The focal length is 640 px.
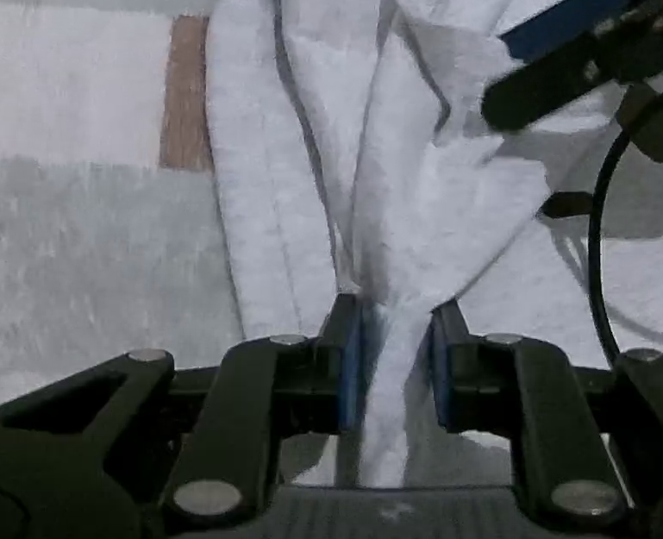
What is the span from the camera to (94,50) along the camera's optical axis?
0.685 feet

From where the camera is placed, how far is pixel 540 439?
74mm

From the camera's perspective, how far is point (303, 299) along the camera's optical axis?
0.182 meters

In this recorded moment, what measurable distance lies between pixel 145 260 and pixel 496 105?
11.4 centimetres

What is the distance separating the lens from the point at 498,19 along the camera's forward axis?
220 millimetres

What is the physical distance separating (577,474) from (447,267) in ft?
0.353

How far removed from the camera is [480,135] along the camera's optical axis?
0.192m

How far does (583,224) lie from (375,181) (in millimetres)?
83

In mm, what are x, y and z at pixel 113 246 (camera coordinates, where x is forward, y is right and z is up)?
(182, -64, 5)

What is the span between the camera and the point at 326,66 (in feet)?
0.675

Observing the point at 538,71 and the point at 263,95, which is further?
the point at 263,95

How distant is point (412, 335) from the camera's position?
0.158 metres

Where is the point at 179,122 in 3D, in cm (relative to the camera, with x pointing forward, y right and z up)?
(20.6, -5.1, 4.7)

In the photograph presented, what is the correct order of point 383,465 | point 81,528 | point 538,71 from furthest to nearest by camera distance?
point 538,71
point 383,465
point 81,528

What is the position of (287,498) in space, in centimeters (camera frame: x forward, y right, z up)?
(6.9, -0.5, -2.6)

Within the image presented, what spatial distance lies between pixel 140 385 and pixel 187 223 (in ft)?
0.351

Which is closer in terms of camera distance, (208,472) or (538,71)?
(208,472)

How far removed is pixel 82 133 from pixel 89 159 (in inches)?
0.42

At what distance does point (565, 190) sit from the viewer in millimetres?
217

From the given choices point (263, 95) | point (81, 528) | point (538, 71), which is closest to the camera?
point (81, 528)

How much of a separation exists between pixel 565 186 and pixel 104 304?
158mm

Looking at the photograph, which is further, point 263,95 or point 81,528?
point 263,95

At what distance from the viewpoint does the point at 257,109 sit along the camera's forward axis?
0.207m
